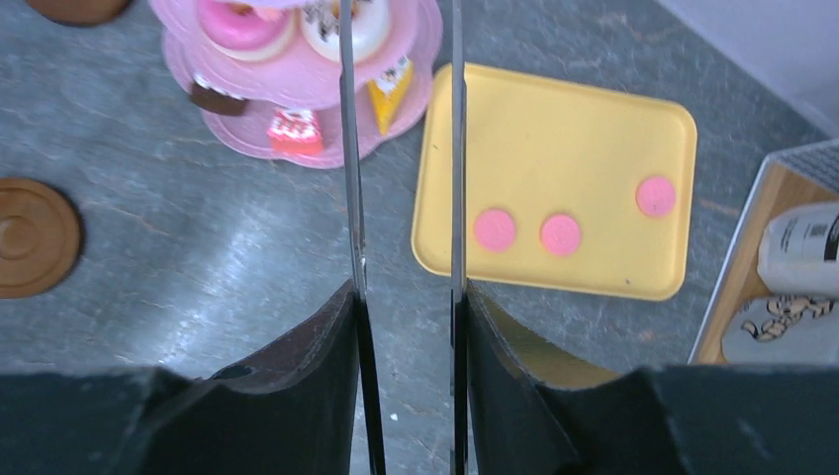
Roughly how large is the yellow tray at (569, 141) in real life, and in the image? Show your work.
True size ~ 25.6 cm
Edges: (467, 171), (691, 197)
Apparent size = sqrt((691 - 467)**2 + (197 - 171)**2) = 226 px
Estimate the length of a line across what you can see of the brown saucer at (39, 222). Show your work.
True size ~ 9.9 cm
Edges: (40, 183), (40, 292)
Apparent size = 292 - 183 = 109 px
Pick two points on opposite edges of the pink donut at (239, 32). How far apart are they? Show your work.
True size ~ 5.7 cm
Edges: (199, 21), (282, 35)
Apparent size = sqrt((282 - 199)**2 + (35 - 21)**2) = 84 px
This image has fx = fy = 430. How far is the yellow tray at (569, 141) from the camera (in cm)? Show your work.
Depth = focal length * true size / apparent size = 430 * 25.6 / 226 = 48.7 cm
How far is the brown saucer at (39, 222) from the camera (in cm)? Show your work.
Depth = focal length * true size / apparent size = 430 * 9.9 / 109 = 39.1 cm
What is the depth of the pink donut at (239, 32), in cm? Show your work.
Depth = focal length * true size / apparent size = 430 * 5.7 / 84 = 29.2 cm
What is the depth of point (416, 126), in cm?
44.6
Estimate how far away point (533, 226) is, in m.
0.457
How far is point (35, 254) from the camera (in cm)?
38.5
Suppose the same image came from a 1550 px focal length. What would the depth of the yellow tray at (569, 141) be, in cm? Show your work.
Depth = focal length * true size / apparent size = 1550 * 25.6 / 226 = 175.6 cm
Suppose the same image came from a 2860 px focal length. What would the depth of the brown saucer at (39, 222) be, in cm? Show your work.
Depth = focal length * true size / apparent size = 2860 * 9.9 / 109 = 259.8 cm
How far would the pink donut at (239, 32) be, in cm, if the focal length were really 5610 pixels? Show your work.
Depth = focal length * true size / apparent size = 5610 * 5.7 / 84 = 380.7 cm
